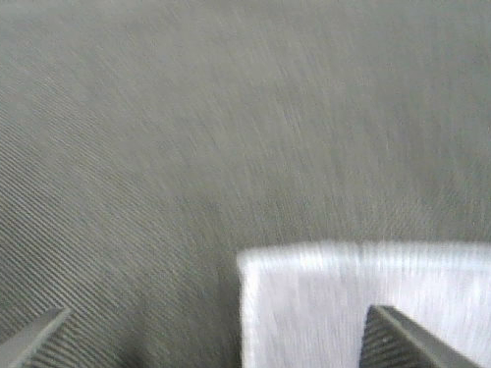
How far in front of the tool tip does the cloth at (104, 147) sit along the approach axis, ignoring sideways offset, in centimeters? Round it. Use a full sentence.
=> Depth-wise, along the approach, the cloth at (104, 147) lies in front of the fingers by 16 centimeters.
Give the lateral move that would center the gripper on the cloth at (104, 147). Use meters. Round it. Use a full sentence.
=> The left/right displacement of the cloth at (104, 147) relative to the tool tip is 0.06 meters to the left.
